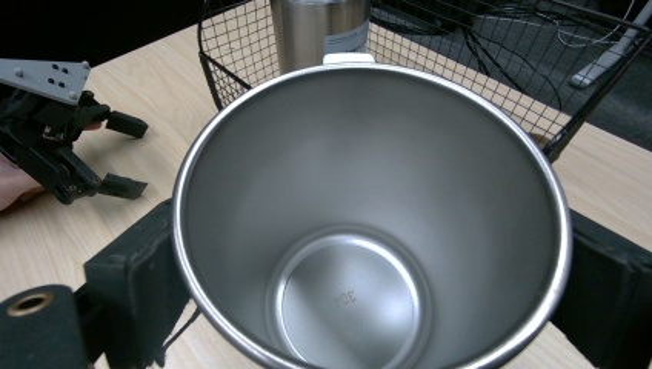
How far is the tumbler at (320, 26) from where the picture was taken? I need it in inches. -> It's 10.5 inches away.
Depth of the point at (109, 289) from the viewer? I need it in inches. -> Roughly 2.3 inches from the viewpoint.
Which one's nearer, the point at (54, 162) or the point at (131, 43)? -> The point at (54, 162), it seems.
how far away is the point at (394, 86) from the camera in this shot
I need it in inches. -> Looks like 3.5 inches.
